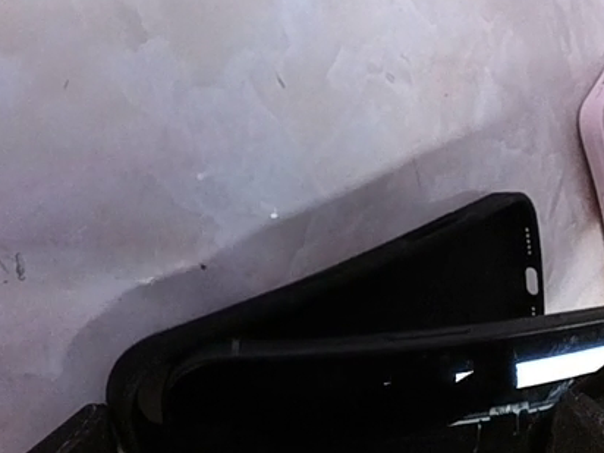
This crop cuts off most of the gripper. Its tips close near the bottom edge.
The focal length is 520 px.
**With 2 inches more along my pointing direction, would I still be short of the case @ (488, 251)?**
yes

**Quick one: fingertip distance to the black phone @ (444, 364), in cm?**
2.8

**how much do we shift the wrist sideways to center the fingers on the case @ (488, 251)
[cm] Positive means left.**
-5.5

